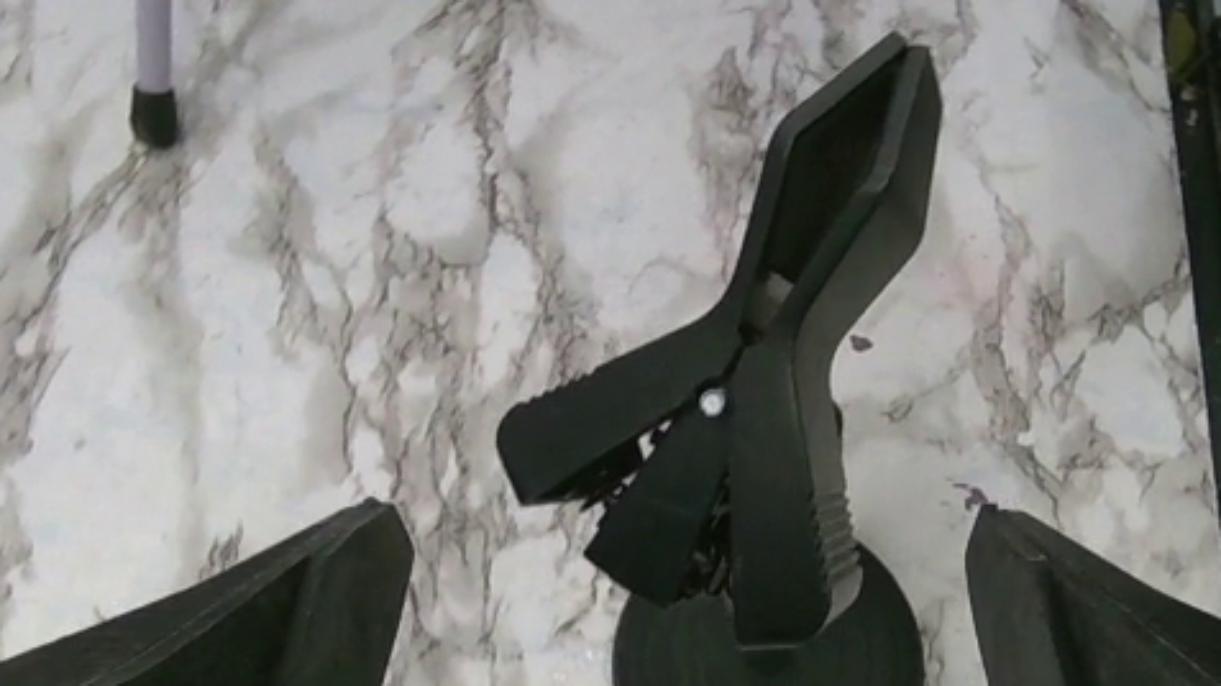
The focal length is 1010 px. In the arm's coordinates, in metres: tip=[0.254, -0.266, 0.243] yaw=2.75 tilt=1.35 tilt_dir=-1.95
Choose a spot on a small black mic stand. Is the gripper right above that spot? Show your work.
Small black mic stand: pixel (761, 526)
Where the gripper would land: (684, 536)
Gap right in the picture ≈ 0.011 m
Gap up in the picture ≈ -0.006 m
Picture right, in the arm's axes = (cos(yaw), sin(yaw)) = (cos(2.75), sin(2.75)) = (-0.924, 0.382)
Picture up, in the arm's axes = (-sin(yaw), cos(yaw)) = (-0.382, -0.924)
Move = gap right * picture right + gap up * picture up = 0.011 * (-0.924, 0.382) + (-0.006) * (-0.382, -0.924) = (-0.008, 0.010) m
Target = tip + move = (0.254, -0.266) + (-0.008, 0.010) = (0.246, -0.256) m
Length of the move = sqrt((-0.008)^2 + 0.010^2) = 0.013 m
Lined up (within 0.02 m)? 0.013 < 0.02, so yes
